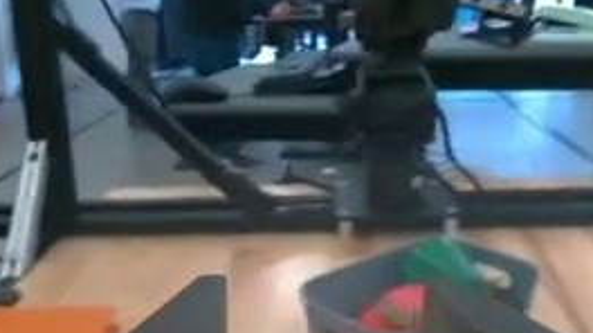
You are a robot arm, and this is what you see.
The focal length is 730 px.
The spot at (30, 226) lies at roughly 28.2 in from the camera.
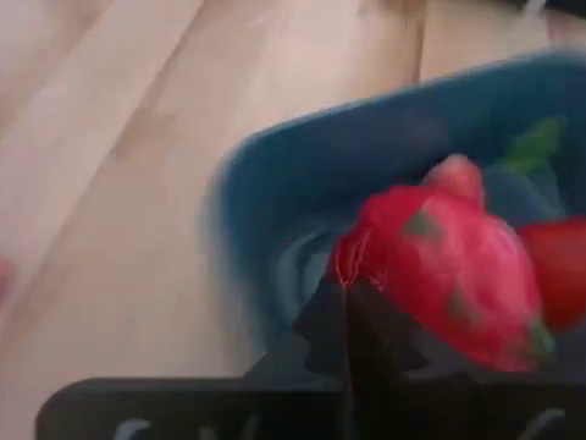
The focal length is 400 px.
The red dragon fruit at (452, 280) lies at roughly 3.9 in from the camera.
